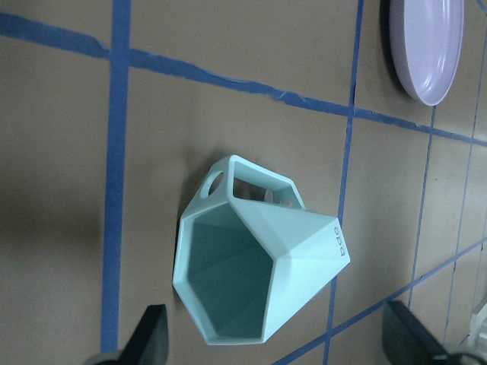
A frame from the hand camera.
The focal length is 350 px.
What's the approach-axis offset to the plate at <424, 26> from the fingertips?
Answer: The plate at <424, 26>: 32.1 cm.
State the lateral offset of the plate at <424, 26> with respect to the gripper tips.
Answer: My estimate is 21.6 cm to the right.
